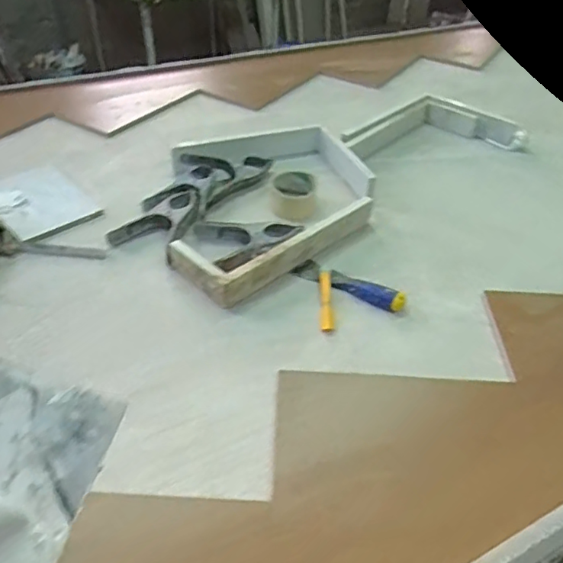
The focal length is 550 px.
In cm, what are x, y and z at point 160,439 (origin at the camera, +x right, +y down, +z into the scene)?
(-13.0, 17.0, 58.6)

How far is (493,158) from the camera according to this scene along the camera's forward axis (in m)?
1.070

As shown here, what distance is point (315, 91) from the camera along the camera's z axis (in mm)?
1210

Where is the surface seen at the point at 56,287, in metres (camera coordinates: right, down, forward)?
(-0.310, 0.009, 0.754)

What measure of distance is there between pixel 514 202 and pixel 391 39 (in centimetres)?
71.4

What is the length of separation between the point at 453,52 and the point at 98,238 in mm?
1088

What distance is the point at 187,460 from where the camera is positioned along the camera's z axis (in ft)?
1.870

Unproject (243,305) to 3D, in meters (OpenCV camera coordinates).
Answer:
(-0.051, 0.032, 0.733)

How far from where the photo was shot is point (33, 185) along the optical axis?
36.93 inches

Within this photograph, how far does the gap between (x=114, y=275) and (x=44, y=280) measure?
3.82 inches

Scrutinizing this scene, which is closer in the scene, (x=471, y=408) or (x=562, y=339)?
(x=471, y=408)

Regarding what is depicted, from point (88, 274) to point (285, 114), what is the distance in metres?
0.600

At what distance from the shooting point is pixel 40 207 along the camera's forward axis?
2.926ft

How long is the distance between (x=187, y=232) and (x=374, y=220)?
30.1cm

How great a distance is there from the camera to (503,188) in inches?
39.09

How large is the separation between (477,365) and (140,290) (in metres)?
0.452

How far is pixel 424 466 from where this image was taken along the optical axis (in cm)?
56.4

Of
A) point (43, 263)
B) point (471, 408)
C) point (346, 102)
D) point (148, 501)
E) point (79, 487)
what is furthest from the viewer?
point (346, 102)

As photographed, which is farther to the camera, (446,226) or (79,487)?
(446,226)

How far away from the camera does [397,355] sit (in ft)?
2.215

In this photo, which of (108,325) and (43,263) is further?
(43,263)

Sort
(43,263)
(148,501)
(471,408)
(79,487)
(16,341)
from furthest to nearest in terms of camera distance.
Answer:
(43,263)
(16,341)
(471,408)
(148,501)
(79,487)

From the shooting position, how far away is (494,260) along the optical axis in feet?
2.702
